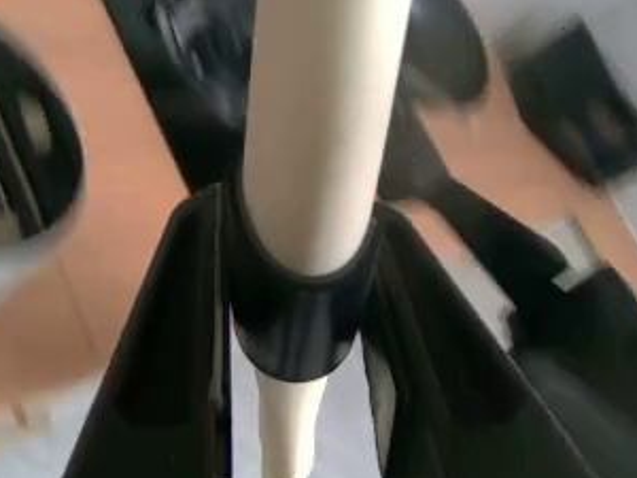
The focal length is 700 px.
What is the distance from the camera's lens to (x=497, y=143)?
152.7 centimetres

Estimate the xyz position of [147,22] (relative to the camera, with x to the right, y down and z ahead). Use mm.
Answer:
(-206, -259, 810)

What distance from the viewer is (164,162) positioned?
2.379ft

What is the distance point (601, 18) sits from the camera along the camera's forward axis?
2058mm

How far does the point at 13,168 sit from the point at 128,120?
0.422 metres

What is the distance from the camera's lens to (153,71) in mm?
781

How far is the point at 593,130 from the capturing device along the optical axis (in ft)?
5.997

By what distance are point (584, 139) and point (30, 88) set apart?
172.4 centimetres

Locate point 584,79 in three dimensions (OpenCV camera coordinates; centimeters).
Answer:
(64.9, -39.2, 178.2)

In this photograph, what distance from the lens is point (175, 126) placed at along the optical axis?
2.533 ft

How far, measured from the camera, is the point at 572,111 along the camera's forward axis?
5.947 ft

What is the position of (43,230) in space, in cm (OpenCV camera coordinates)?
(-12.3, -0.4, 29.6)

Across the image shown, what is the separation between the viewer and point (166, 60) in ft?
2.656

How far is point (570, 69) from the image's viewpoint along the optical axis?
1.809 m
